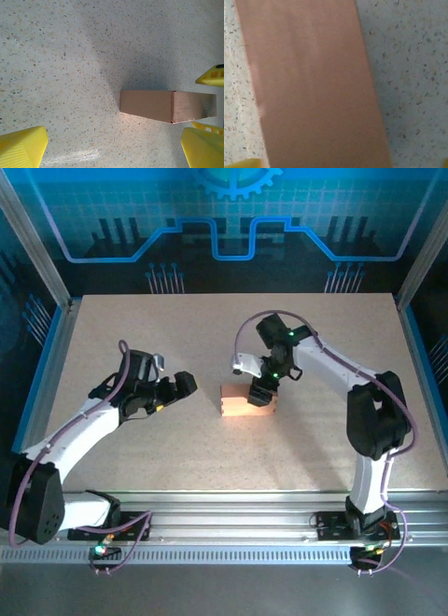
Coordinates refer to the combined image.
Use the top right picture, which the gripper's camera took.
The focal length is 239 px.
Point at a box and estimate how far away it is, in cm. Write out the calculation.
Pixel: (314, 91)
Edge pixels: (257, 103), (372, 79)
Apparent size = √((372 - 257)² + (103 - 79)²) = 117 px
True size ≈ 4.0 cm
Distance = focal length · true size / apparent size = 239 · 4.0 / 117 = 8.2 cm
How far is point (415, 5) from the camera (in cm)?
17.9
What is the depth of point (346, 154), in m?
0.081
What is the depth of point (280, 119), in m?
0.082
